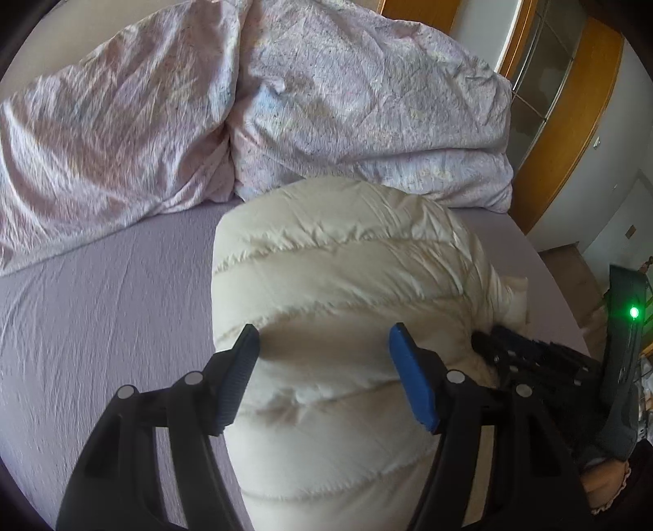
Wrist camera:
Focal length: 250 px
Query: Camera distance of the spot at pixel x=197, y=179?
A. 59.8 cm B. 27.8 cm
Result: B
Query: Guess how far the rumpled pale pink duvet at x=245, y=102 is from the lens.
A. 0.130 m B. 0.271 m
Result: B
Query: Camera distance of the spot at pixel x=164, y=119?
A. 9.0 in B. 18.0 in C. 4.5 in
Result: A
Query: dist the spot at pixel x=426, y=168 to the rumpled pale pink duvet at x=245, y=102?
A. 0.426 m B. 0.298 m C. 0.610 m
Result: B
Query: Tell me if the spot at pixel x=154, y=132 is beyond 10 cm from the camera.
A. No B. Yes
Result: B
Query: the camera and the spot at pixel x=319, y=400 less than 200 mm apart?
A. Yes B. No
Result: A
